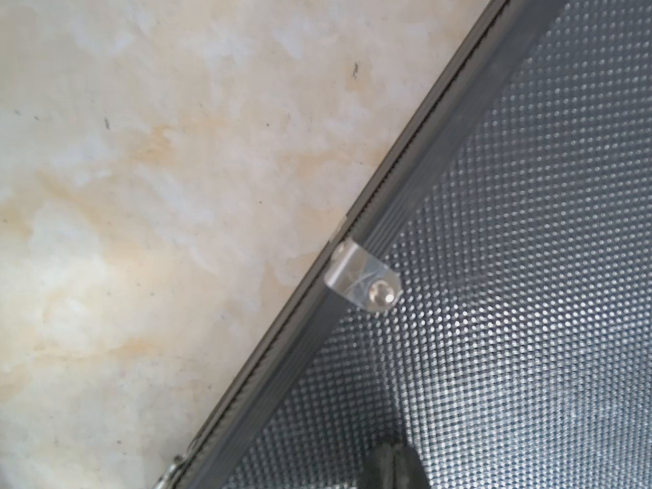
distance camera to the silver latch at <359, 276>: 3.5 in
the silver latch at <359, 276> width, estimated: 0.5 in
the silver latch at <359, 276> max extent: 0.8 in
